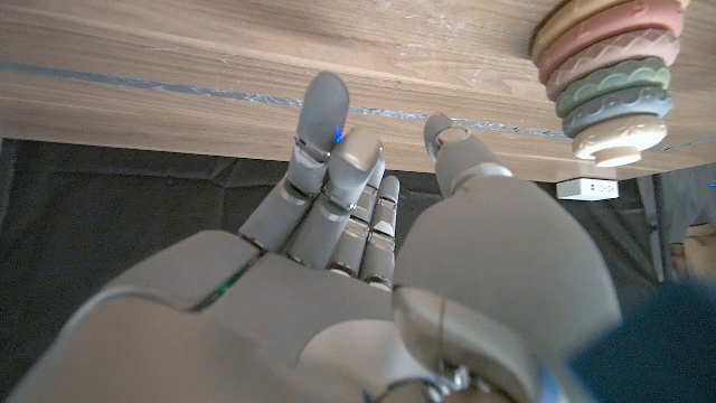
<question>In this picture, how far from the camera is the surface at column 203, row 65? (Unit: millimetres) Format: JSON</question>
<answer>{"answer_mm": 263}</answer>
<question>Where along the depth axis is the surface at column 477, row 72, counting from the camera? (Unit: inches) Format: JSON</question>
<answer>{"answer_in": 11}</answer>
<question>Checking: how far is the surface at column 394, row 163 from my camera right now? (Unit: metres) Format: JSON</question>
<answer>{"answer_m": 0.57}</answer>
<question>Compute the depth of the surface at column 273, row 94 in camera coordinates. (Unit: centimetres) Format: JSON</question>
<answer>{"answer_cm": 31}</answer>
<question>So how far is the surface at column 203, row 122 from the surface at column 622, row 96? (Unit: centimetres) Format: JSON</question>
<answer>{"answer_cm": 48}</answer>
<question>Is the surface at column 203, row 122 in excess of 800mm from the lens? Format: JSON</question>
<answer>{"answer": false}</answer>
